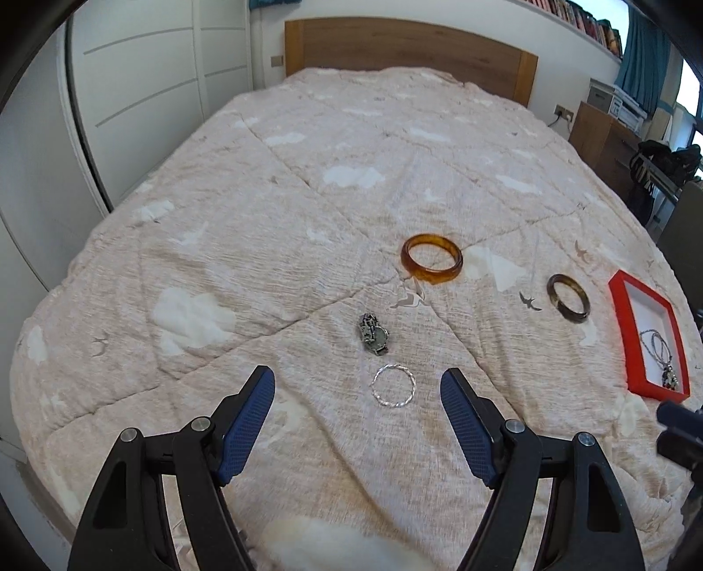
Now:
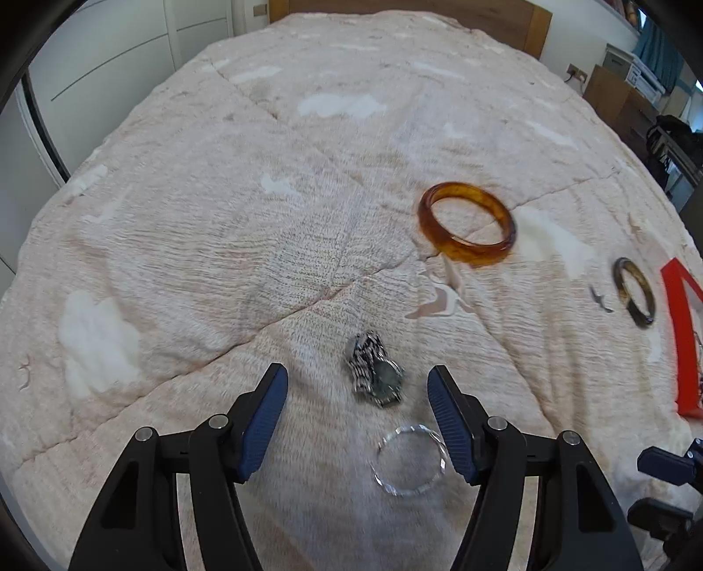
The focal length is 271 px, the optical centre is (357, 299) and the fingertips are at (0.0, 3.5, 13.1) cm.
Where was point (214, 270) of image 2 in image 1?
[284, 280]
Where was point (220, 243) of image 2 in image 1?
[287, 267]
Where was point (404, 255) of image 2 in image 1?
[391, 277]
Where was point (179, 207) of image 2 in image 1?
[256, 243]
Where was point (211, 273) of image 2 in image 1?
[282, 282]
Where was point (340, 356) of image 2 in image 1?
[355, 325]
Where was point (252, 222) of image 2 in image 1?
[306, 256]
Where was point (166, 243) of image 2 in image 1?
[250, 264]
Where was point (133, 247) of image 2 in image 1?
[222, 264]
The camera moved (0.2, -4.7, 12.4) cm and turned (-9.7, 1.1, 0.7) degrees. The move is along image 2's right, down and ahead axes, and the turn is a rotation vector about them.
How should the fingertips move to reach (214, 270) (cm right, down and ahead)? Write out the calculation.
Match in image 1: (284, 280)
Lens distortion: too large to triangulate
Depth ≈ 13.9 cm
Right of the camera ≈ -8.2 cm
Down from the camera ≈ -1.7 cm
Offset = (right, down, depth) - fingertips = (-8.2, -1.7, 13.9) - (0.0, 3.5, 13.1) = (-8.2, -5.2, 0.8) cm
Would the fingertips close on that exact spot? no
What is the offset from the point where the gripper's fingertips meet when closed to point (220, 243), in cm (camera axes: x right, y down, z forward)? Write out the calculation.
Match in image 1: (287, 267)
Lens distortion: too large to triangulate
Depth ≈ 14.6 cm
Right of the camera ≈ -8.3 cm
Down from the camera ≈ -3.4 cm
Offset = (right, down, depth) - fingertips = (-8.3, -3.4, 14.6) - (0.0, 3.5, 13.1) = (-8.3, -6.9, 1.5) cm
Would the fingertips close on that exact spot? no
